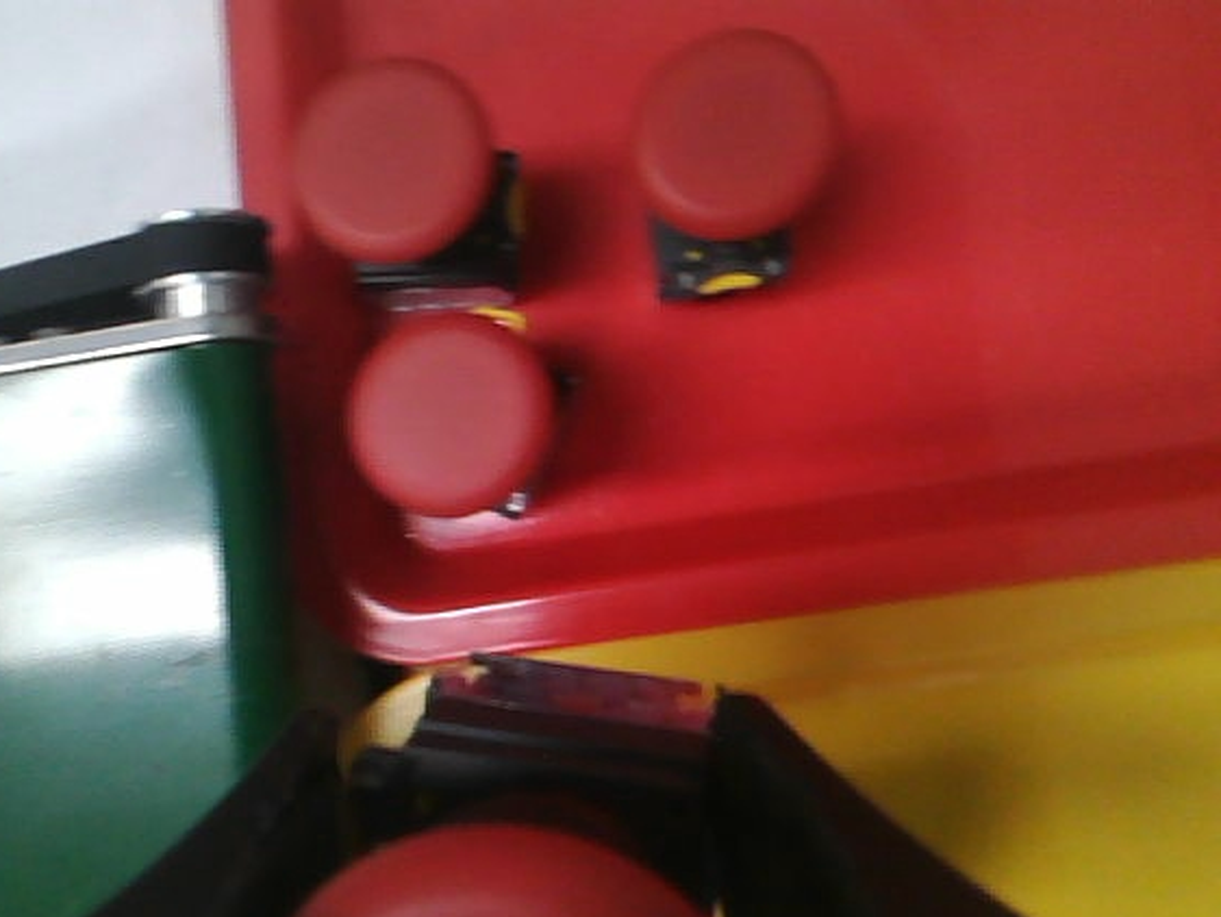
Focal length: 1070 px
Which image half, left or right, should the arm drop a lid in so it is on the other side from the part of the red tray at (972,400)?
Left.

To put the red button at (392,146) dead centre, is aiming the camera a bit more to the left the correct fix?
Yes.

